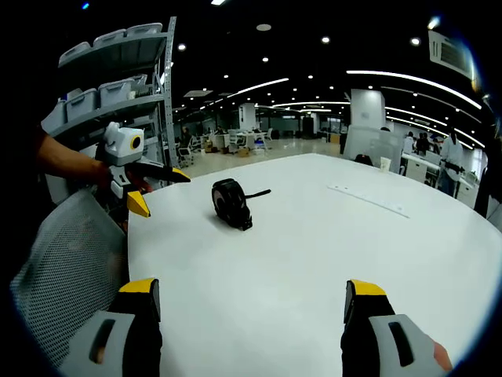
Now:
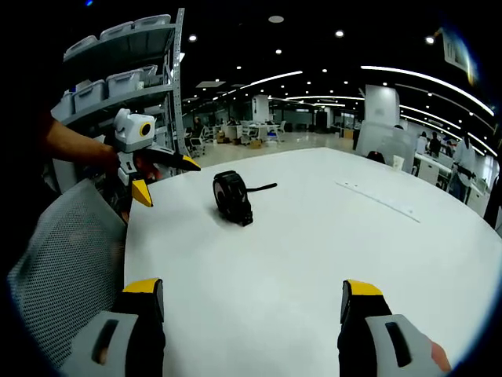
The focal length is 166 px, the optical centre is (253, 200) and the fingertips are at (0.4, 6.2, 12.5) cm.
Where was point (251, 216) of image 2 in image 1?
[250, 220]
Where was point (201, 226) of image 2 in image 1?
[201, 232]
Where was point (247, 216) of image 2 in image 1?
[247, 221]
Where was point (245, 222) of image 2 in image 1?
[245, 227]
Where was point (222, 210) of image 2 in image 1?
[222, 216]
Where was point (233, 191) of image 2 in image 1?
[233, 197]
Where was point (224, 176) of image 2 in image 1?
[223, 184]
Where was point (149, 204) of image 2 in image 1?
[146, 214]
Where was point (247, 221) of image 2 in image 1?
[247, 225]
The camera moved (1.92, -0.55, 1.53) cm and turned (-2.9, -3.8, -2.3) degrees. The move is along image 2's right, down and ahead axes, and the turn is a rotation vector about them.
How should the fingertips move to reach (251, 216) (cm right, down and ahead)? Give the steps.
Match in image 1: (250, 220)
Lens distortion: small
Corrected for the turn = (250, 220) rotated by (2.9, 3.8, 2.3) degrees = (260, 212)
Parallax in x = 260 - 251 = 9 px, too small to triangulate
Estimated depth: about 31.0 cm
Right of the camera: about -0.5 cm
Down from the camera: about 2.9 cm
Offset = (right, down, depth) - fingertips = (-0.5, 2.9, 31.0) - (0.4, 6.2, 12.5) = (-0.9, -3.3, 18.5) cm
Would closing now pinch that exact spot? no
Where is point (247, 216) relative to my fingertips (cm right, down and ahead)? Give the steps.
Match in image 1: (247, 221)
Lens distortion: small
Corrected for the turn = (247, 221) rotated by (2.9, 3.8, 2.3) degrees = (257, 212)
Parallax in x = 257 - 247 = 10 px
Pixels from centre = 257 - 253 = 4 px
Depth = (focal length * move right - pixels from centre * move ahead) / parallax = (166 * 1.92 - 4 * 1.53) / 10 = (318.72 - 6.12) / 10 = 312.6 / 10 = 31.3 cm
Right of the camera = (x - centre x) * depth / focal length = (247 - 253) * 31.3 / 166 = -1.1 cm
Down from the camera = (y - centre y) * depth / focal length = (216 - 200) * 31.3 / 166 = 3.0 cm
Offset = (right, down, depth) - fingertips = (-1.1, 3.0, 31.3) - (0.4, 6.2, 12.5) = (-1.5, -3.2, 18.8) cm
Would closing now pinch that exact spot? no
